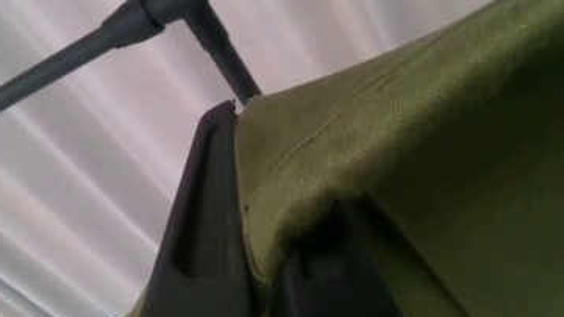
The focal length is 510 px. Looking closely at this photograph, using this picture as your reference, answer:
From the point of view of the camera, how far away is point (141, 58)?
0.99m

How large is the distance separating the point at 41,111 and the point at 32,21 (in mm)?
243

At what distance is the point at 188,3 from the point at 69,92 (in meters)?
0.74

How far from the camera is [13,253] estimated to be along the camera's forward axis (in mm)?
1328

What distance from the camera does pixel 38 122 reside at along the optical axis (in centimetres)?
106.4

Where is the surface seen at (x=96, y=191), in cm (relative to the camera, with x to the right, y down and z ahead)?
(-46.8, 8.4, 122.2)

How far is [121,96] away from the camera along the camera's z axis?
1057 millimetres

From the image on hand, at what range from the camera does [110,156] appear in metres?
1.16

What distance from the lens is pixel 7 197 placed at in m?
1.20

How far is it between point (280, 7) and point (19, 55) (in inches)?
20.39

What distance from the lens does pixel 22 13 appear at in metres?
0.86

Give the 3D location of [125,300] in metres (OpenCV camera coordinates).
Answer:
(-0.478, 0.434, 1.505)

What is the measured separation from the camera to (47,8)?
86.1 cm

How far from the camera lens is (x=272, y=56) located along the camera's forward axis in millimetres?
1041

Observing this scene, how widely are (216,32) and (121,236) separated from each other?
3.444 ft

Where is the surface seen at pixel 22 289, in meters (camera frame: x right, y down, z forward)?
(-0.775, 0.396, 1.427)
